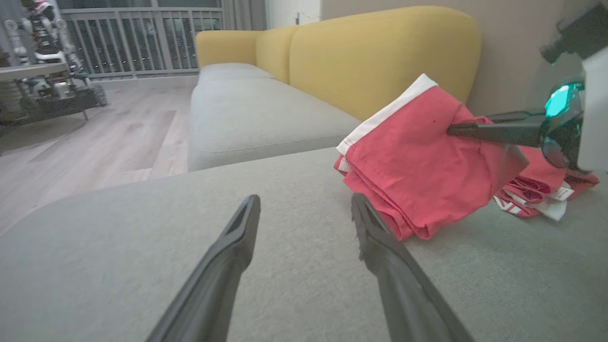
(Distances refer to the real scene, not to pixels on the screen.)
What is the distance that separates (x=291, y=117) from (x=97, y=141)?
158.5cm

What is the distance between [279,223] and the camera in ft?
0.918

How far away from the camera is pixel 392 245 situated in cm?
7.4

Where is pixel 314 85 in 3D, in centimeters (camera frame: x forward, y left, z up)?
(122.9, -5.3, 51.2)

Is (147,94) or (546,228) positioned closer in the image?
(546,228)

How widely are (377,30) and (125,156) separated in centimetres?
145.8

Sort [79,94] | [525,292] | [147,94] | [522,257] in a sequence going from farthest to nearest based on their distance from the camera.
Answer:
[147,94] > [79,94] > [522,257] > [525,292]

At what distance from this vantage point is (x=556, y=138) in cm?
18.5

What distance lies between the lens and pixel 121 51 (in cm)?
312.9

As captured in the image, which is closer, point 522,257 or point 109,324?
point 109,324

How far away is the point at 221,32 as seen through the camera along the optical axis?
253.2 cm

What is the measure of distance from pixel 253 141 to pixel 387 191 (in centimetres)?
44.5

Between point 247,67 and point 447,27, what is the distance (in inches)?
74.18

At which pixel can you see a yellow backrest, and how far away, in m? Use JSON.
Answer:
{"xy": [380, 48], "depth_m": 0.717}

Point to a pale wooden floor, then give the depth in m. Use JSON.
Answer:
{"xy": [95, 143], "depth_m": 1.499}

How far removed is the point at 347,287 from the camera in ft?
0.692

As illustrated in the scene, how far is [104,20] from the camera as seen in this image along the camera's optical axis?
2.910 meters

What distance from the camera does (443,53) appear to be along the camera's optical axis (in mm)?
641

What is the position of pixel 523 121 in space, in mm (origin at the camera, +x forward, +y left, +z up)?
(206, -203, 55)
